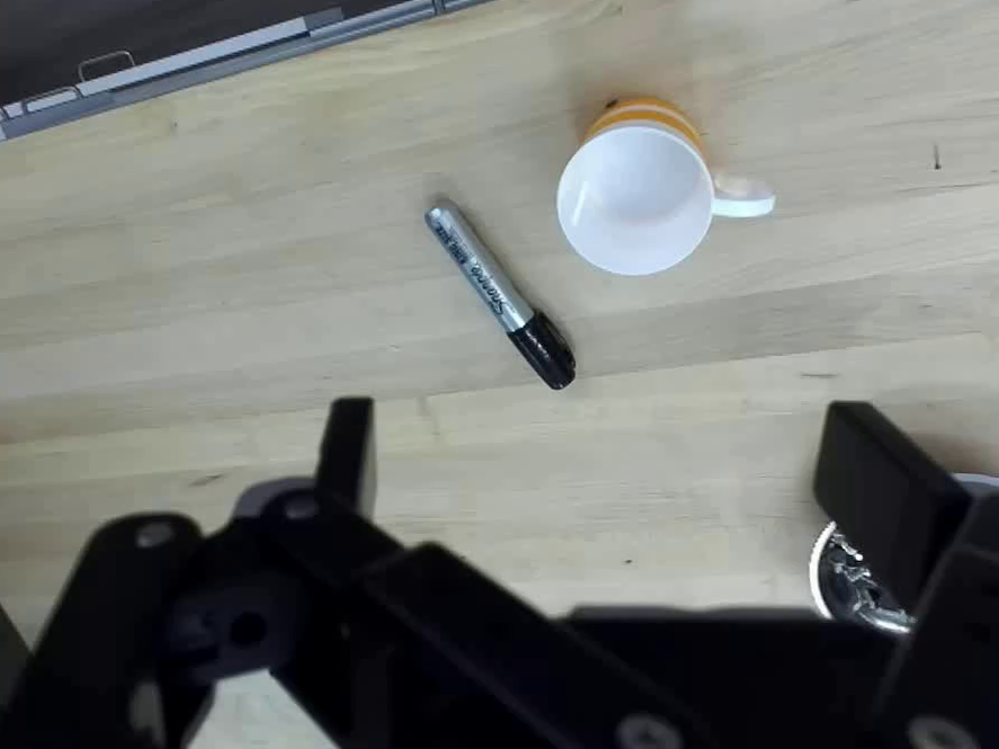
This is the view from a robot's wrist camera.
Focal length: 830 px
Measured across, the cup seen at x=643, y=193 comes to 0.073 m.
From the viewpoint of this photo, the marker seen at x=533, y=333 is 0.508 m away.
